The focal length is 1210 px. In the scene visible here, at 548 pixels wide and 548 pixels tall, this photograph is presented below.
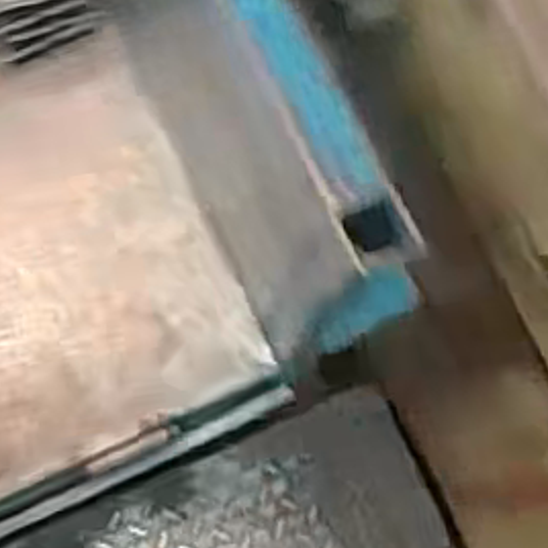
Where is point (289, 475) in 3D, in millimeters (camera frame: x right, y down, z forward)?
(15, 212, 1298)

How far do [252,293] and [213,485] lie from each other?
362 millimetres

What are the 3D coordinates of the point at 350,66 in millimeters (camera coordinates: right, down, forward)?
(52, -142, 829)

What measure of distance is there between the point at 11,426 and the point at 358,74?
0.400 metres

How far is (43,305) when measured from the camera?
3.255 ft

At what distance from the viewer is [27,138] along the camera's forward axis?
3.285 feet

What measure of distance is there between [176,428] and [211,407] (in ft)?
0.109

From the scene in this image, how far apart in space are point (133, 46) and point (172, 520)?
1.733 feet

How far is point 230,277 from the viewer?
3.291ft

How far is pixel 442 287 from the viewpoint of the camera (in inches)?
38.84

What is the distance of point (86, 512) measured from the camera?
126.5 centimetres

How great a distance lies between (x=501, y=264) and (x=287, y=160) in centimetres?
29.5

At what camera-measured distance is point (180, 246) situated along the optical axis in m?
1.004

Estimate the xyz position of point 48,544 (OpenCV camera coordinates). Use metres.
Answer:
(-0.235, 0.281, 1.254)

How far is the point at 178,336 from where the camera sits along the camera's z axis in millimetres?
990

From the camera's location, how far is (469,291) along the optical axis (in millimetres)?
972

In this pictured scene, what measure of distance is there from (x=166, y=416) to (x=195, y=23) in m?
0.325

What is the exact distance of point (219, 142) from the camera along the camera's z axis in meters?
1.004
